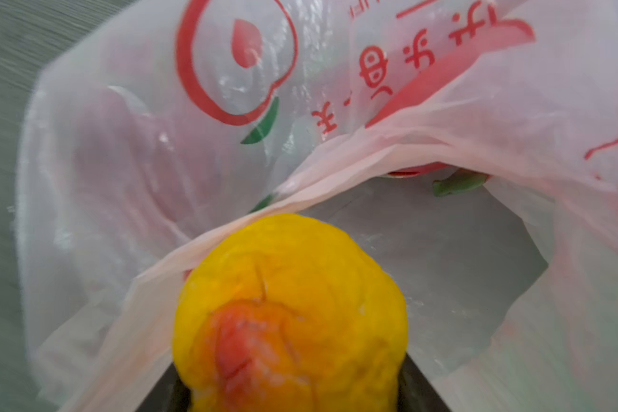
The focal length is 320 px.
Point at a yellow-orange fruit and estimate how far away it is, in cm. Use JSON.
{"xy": [289, 324], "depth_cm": 7.0}
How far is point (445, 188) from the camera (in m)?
0.212
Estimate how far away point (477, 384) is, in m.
0.202
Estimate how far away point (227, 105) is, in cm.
13.8
